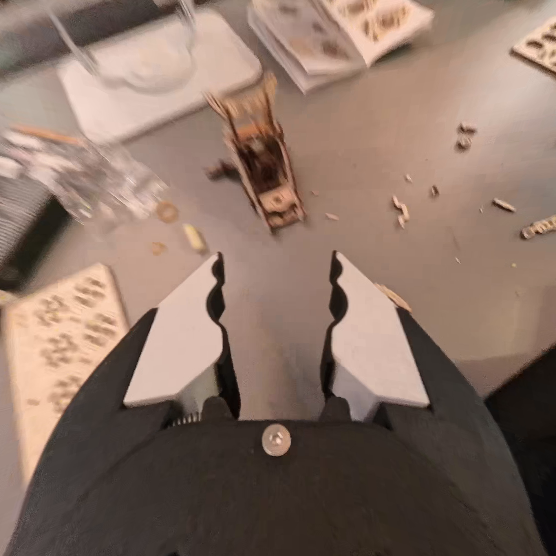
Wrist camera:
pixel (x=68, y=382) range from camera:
0.182 meters
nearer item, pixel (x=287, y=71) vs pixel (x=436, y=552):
pixel (x=436, y=552)
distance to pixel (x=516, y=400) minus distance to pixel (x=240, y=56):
-0.130 meters
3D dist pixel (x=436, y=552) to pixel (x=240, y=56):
0.422 meters
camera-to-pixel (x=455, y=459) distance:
0.049 meters
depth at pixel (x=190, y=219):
0.229 meters
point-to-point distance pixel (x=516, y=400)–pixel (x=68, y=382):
0.335 meters
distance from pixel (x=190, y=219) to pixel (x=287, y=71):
0.229 meters
